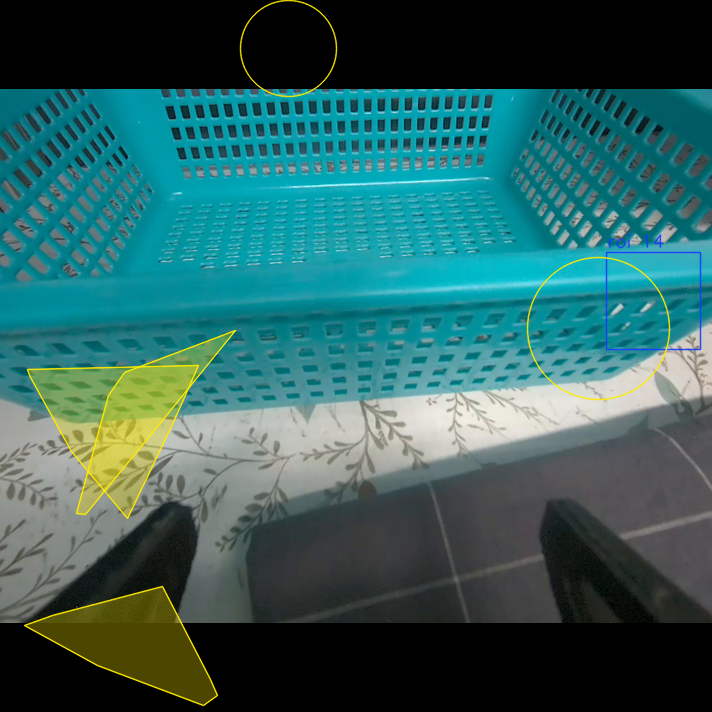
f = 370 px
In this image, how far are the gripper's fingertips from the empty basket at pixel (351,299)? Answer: Approximately 0.054 m
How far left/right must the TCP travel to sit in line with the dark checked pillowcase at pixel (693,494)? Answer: Right: 0.121 m
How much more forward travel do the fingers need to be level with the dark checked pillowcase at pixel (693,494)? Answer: Approximately 0.030 m
